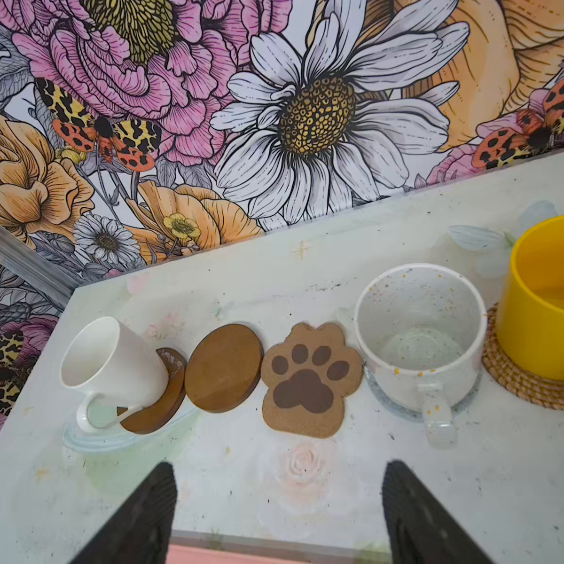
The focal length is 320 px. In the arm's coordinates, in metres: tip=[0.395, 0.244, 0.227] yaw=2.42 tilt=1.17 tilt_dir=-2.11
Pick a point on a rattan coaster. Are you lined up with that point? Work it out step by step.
Rattan coaster: pixel (546, 392)
Spot straight below the gripper: (385, 528)
Error right in the image ≈ 0.145 m
Error up in the image ≈ 0.080 m
Image right, in the arm's axes = (cos(yaw), sin(yaw)) = (cos(2.42), sin(2.42)) = (-0.751, 0.661)
Image up, in the arm's axes = (-sin(yaw), cos(yaw)) = (-0.661, -0.751)
Move = error right × image right + error up × image up = 0.145 × (-0.751, 0.661) + 0.080 × (-0.661, -0.751) = (-0.162, 0.036) m
New position = tip + move = (0.395, 0.244) + (-0.162, 0.036) = (0.233, 0.280) m
Distance to move = √((-0.162)² + 0.036²) = 0.166 m
Lined up (within 0.02 m)? 0.166 ≥ 0.02, so no
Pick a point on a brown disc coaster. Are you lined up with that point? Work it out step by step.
Brown disc coaster: pixel (223, 367)
Spot straight below the gripper: (385, 528)
Error right in the image ≈ -0.161 m
Error up in the image ≈ 0.161 m
Image right, in the arm's axes = (cos(yaw), sin(yaw)) = (cos(2.42), sin(2.42)) = (-0.751, 0.661)
Image up, in the arm's axes = (-sin(yaw), cos(yaw)) = (-0.661, -0.751)
Move = error right × image right + error up × image up = -0.161 × (-0.751, 0.661) + 0.161 × (-0.661, -0.751) = (0.014, -0.227) m
New position = tip + move = (0.395, 0.244) + (0.014, -0.227) = (0.409, 0.017) m
Distance to move = √(0.014² + (-0.227)²) = 0.227 m
Lined up (within 0.02 m)? 0.227 ≥ 0.02, so no
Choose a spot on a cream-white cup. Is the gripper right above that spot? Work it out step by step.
Cream-white cup: pixel (113, 367)
Spot straight below the gripper: (385, 528)
Error right in the image ≈ -0.234 m
Error up in the image ≈ 0.135 m
Image right, in the arm's axes = (cos(yaw), sin(yaw)) = (cos(2.42), sin(2.42)) = (-0.751, 0.661)
Image up, in the arm's axes = (-sin(yaw), cos(yaw)) = (-0.661, -0.751)
Move = error right × image right + error up × image up = -0.234 × (-0.751, 0.661) + 0.135 × (-0.661, -0.751) = (0.086, -0.256) m
New position = tip + move = (0.395, 0.244) + (0.086, -0.256) = (0.481, -0.012) m
Distance to move = √(0.086² + (-0.256)²) = 0.270 m
Lined up (within 0.02 m)? 0.270 ≥ 0.02, so no
